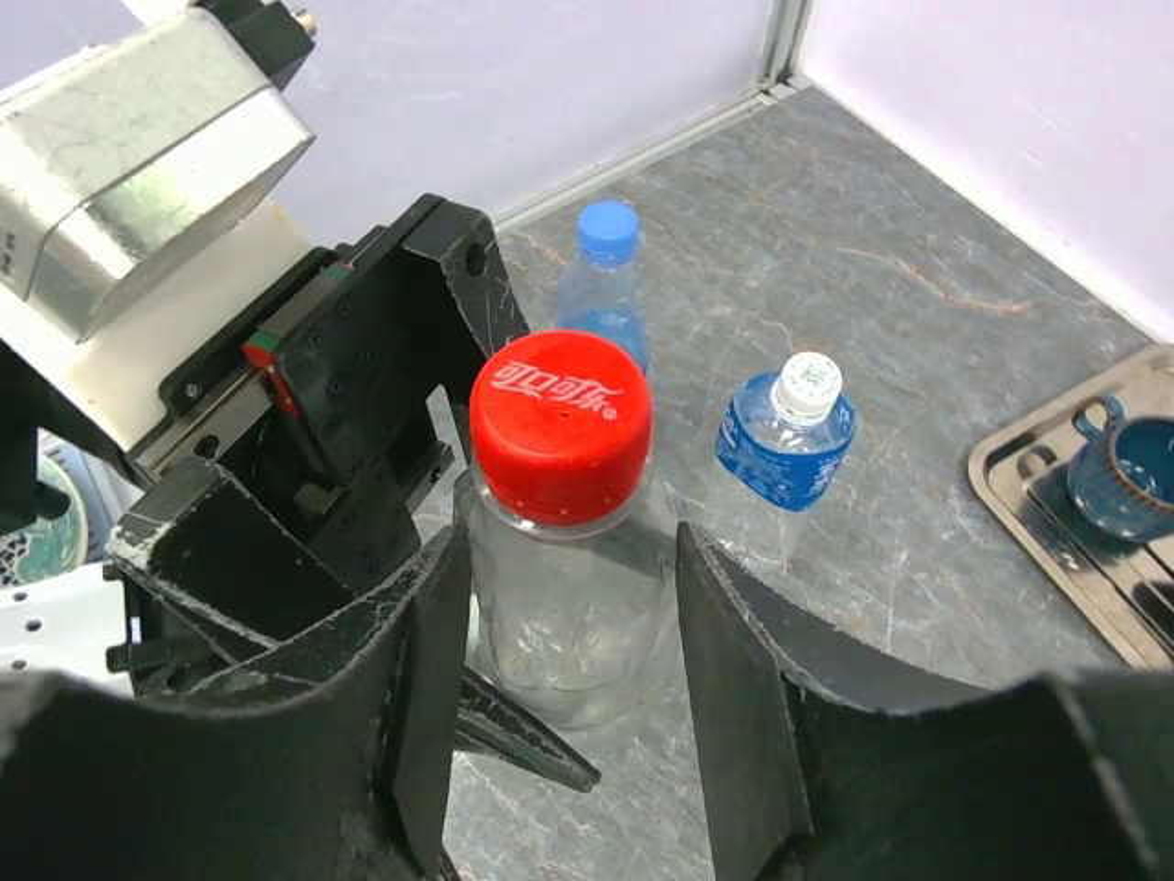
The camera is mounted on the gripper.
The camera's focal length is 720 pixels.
Query: If this photo were rotated 90 degrees counterclockwise, would the blue-capped bottle at (597, 301) be above or below the white cap at (804, 393)?
Result: below
Query: Would a robot that believes the red cap at (560, 408) is further right than the white cap at (804, 393) in this view be mistaken?
Result: yes
Query: Turn the image upside down: which of the red cap at (560, 408) or the blue cap at (609, 224) would now appear higher?
Result: the red cap
Query: When a scanner sweeps this picture from top to bottom, does it reach the white cap at (804, 393) later than the blue cap at (609, 224)?
Result: yes
